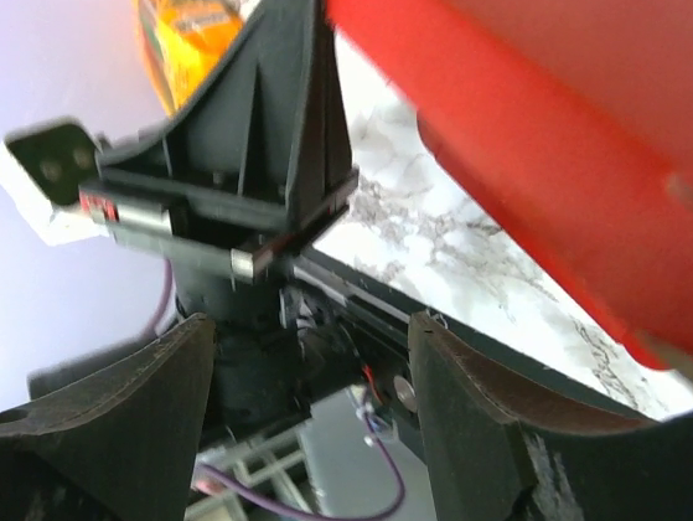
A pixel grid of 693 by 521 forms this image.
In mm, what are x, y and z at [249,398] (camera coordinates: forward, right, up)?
(239, -48, -68)

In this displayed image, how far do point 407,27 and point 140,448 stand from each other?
11.3 cm

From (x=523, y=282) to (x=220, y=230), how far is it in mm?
146

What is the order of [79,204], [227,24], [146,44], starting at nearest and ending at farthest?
[79,204] → [227,24] → [146,44]

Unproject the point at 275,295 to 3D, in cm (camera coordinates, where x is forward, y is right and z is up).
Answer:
(21.8, -3.2, -1.6)

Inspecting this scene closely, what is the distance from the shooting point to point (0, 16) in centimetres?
48.3

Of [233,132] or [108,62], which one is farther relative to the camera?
[108,62]

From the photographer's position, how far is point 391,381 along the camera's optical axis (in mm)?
400

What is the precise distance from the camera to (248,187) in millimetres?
178

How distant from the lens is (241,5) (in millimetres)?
419

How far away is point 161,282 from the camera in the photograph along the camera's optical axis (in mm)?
631

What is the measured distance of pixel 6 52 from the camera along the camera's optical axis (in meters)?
0.492

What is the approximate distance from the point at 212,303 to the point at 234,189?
0.184ft

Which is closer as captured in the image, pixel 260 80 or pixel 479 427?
pixel 479 427

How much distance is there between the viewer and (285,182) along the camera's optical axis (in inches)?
7.06

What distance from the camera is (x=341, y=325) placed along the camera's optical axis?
0.438 metres

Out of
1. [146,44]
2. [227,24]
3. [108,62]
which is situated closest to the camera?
[227,24]

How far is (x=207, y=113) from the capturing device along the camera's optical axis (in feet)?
0.598

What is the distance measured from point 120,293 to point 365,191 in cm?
41.0

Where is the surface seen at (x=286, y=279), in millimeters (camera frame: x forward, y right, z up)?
(217, -27, -9)

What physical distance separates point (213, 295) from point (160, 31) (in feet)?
1.024

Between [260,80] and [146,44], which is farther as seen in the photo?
[146,44]

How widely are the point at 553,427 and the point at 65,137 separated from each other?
0.814 ft
